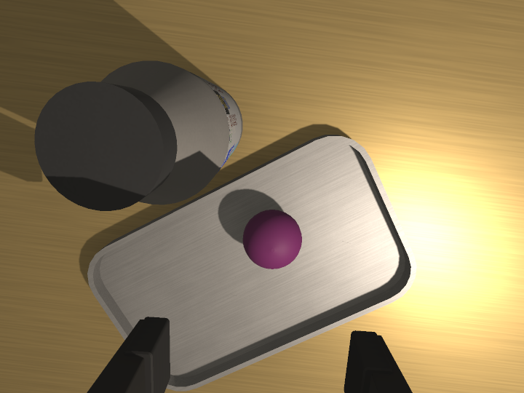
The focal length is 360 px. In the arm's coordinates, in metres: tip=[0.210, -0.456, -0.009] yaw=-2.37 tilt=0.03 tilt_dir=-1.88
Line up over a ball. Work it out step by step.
Ball: pixel (272, 239)
Where the gripper would land: (260, 261)
Gap right in the image ≈ 0.005 m
Gap up in the image ≈ 0.015 m
Image right, in the arm's axes = (cos(yaw), sin(yaw)) = (cos(-2.37), sin(-2.37)) = (-0.717, -0.697)
Image up, in the arm's axes = (-sin(yaw), cos(yaw)) = (0.697, -0.717)
Move = gap right × image right + gap up × image up = 0.005 × (-0.717, -0.697) + 0.015 × (0.697, -0.717) = (0.007, -0.014) m
Goal = tip + move = (0.210, -0.456) + (0.007, -0.014) = (0.217, -0.470) m
Distance to move = √(0.007² + (-0.014)²) = 0.016 m
Lined up before moving (within 0.02 m)? 0.016 < 0.02, so yes
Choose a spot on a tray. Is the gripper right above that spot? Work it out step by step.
Tray: pixel (242, 296)
Where the gripper would land: (260, 261)
Gap right in the image ≈ -0.011 m
Gap up in the image ≈ -0.040 m
Image right, in the arm's axes = (cos(yaw), sin(yaw)) = (cos(-2.37), sin(-2.37)) = (-0.717, -0.697)
Image up, in the arm's axes = (-sin(yaw), cos(yaw)) = (0.697, -0.717)
Move = gap right × image right + gap up × image up = -0.011 × (-0.717, -0.697) + (-0.040) × (0.697, -0.717) = (-0.020, 0.036) m
Goal = tip + move = (0.210, -0.456) + (-0.020, 0.036) = (0.190, -0.420) m
Distance to move = √((-0.020)² + 0.036²) = 0.041 m
Lined up (within 0.02 m)? 0.041 ≥ 0.02, so no
